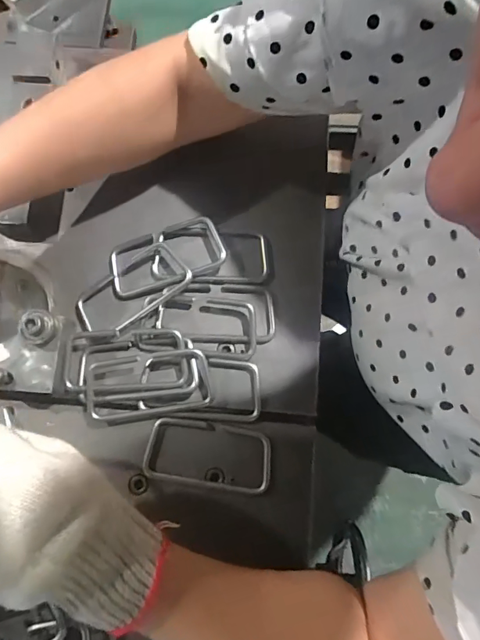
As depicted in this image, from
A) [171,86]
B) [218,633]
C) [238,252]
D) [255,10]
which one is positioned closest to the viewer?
[218,633]

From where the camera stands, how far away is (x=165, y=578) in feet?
0.911

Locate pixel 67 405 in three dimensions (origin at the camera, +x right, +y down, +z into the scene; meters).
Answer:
(-0.151, 0.075, 0.382)

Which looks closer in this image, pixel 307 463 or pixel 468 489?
pixel 468 489

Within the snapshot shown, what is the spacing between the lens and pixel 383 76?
0.290 metres

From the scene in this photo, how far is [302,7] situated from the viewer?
0.277 m

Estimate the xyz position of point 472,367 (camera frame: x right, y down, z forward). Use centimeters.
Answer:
(14.0, 2.8, 26.2)

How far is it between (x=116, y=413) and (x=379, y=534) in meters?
1.021

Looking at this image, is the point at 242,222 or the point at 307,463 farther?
the point at 242,222

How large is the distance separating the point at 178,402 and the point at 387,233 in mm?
220

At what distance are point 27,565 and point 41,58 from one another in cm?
43.4

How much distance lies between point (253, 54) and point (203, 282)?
0.182 meters

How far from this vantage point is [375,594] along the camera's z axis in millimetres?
333

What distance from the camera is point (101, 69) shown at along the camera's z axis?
347mm

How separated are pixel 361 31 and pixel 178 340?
10.18 inches

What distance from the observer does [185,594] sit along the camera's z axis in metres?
0.273

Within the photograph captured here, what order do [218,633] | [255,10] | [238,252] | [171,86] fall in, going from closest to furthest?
[218,633]
[255,10]
[171,86]
[238,252]

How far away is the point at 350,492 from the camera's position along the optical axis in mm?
1196

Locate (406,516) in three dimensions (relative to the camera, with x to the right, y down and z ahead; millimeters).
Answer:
(439, 517, 1148)

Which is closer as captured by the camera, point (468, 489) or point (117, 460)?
point (468, 489)

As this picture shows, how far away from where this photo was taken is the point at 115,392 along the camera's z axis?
1.224 feet

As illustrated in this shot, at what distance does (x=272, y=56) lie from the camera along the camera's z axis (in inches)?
11.84

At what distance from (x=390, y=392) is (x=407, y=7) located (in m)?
0.266
